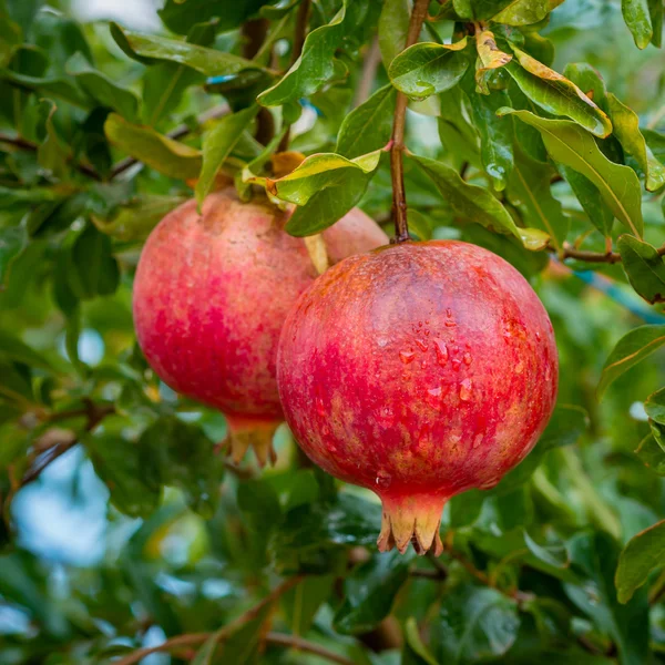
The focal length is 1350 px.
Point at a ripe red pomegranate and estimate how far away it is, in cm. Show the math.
Location: (417, 378)
Edge pixels: (379, 549), (457, 243)
Size in pixels = sqrt((457 - 379)^2 + (549 - 243)^2) = 316 px
Real size ≈ 9.9 cm
Depth = focal length * real size / size in pixels = 1350 * 9.9 / 316 = 42.3 cm
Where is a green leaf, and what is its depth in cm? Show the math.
Location: (180, 53)
Edge pixels: (113, 38), (262, 70)
Size in pixels = sqrt((262 - 113)^2 + (70 - 38)^2) = 152 px
Real size ≈ 5.7 cm
Depth = focal length * real size / size in pixels = 1350 * 5.7 / 152 = 50.6 cm
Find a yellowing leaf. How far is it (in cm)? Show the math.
Location: (558, 94)
Edge pixels: (512, 62), (611, 131)
Size in pixels = sqrt((611 - 512)^2 + (131 - 62)^2) = 121 px
Real size ≈ 3.9 cm
Depth = focal length * real size / size in pixels = 1350 * 3.9 / 121 = 43.5 cm
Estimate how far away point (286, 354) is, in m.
0.445
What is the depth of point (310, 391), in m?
0.430
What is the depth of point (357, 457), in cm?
42.7
